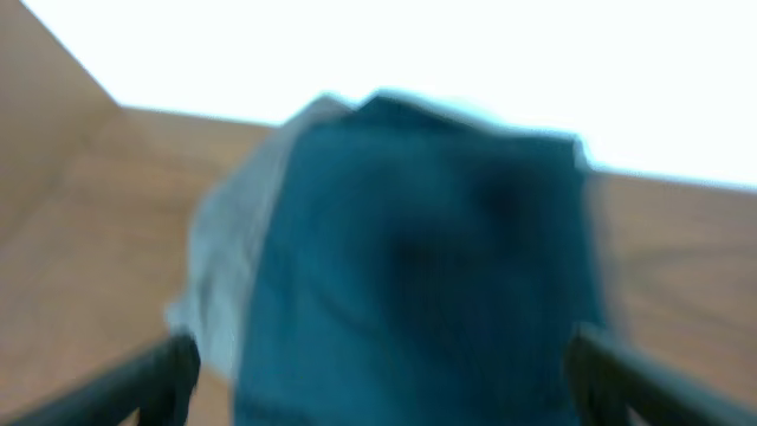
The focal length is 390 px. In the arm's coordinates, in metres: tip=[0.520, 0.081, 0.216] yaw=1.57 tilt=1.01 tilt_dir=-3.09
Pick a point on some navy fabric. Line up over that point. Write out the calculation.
Navy fabric: at (400, 170)
Where the gripper would land: (402, 414)
Gap right in the image ≈ 0.004 m
Gap up in the image ≈ 0.202 m
Image right, in the arm's axes = (cos(yaw), sin(yaw)) = (cos(1.57), sin(1.57)) = (0.001, 1.000)
Image up, in the arm's axes = (-sin(yaw), cos(yaw)) = (-1.000, 0.001)
Move = gap right * image right + gap up * image up = 0.004 * (0.001, 1.000) + 0.202 * (-1.000, 0.001) = (-0.202, 0.004) m
New position = tip + move = (0.520, 0.081) + (-0.202, 0.004) = (0.318, 0.085) m
Distance to move = sqrt((-0.202)^2 + 0.004^2) = 0.202 m
Lined up before the move (within 0.02 m)? 0.202 >= 0.02, so no
